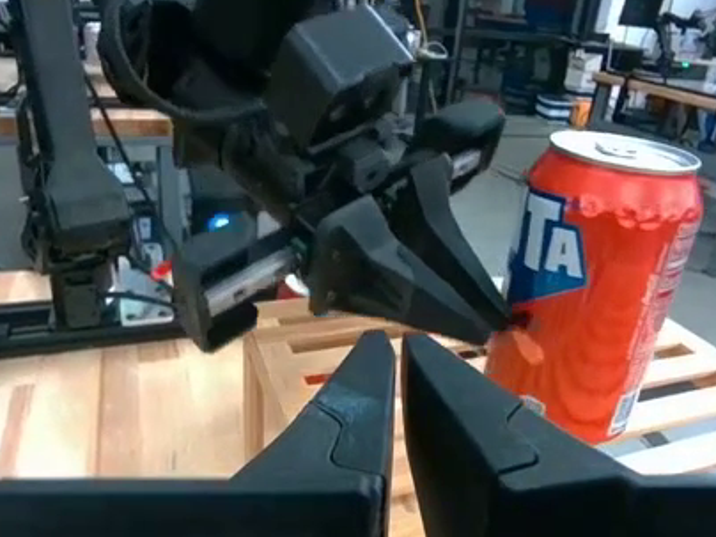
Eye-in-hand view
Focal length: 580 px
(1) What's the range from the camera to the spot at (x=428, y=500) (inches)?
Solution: Measured from the camera, the spot at (x=428, y=500) is 3.3 in away.
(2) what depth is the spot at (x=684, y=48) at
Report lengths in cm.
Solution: Looking through the camera, the spot at (x=684, y=48) is about 339.3 cm away.
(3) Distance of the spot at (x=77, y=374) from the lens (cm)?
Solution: The z-distance from the camera to the spot at (x=77, y=374) is 52.9 cm.
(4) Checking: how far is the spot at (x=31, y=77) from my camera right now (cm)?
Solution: The depth of the spot at (x=31, y=77) is 46.5 cm.
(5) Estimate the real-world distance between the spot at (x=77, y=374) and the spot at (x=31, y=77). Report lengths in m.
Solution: A straight line from the spot at (x=77, y=374) to the spot at (x=31, y=77) would be 0.264 m long.
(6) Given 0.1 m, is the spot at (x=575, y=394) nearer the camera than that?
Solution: no
